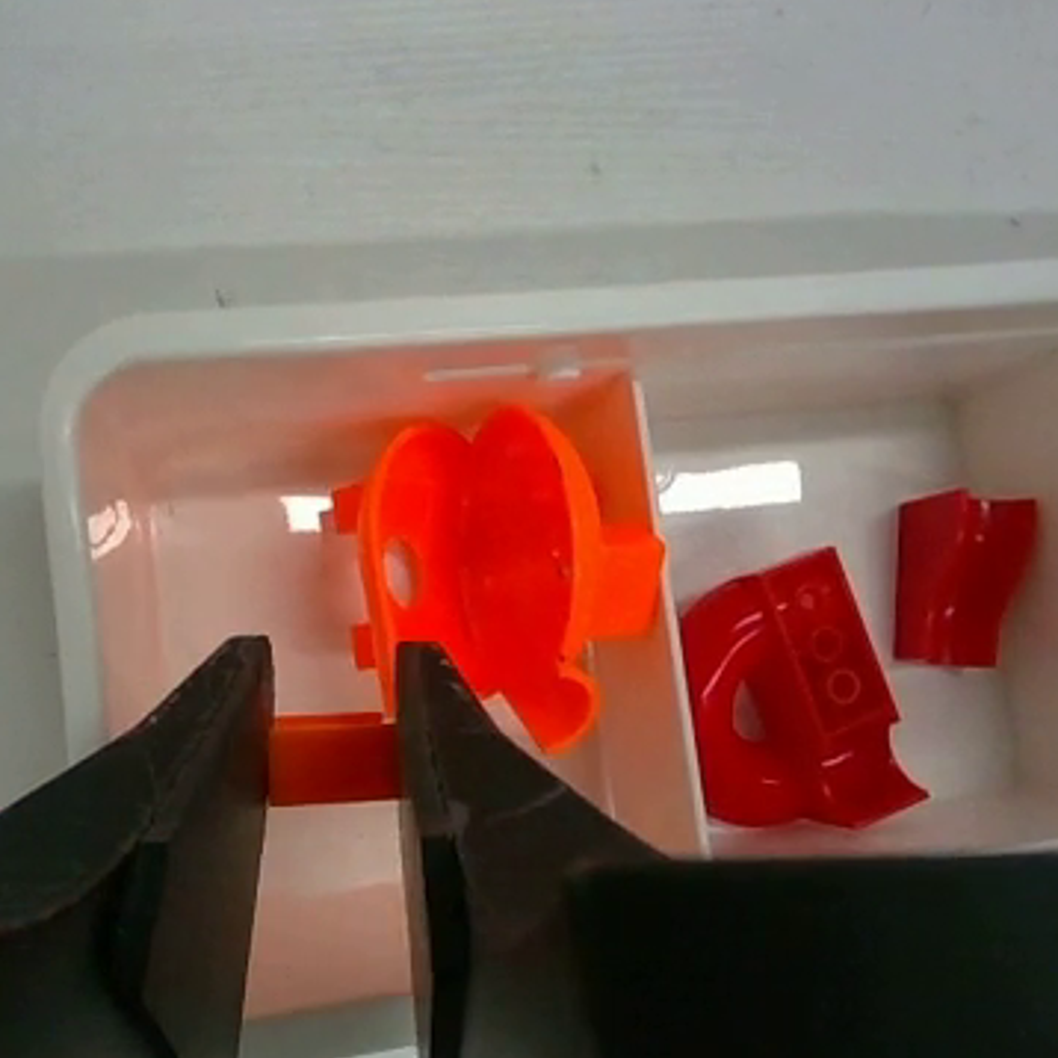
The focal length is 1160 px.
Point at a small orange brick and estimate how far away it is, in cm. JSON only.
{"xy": [332, 760], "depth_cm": 14.4}
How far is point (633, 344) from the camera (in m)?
0.172
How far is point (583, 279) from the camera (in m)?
0.231
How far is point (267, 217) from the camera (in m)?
0.222
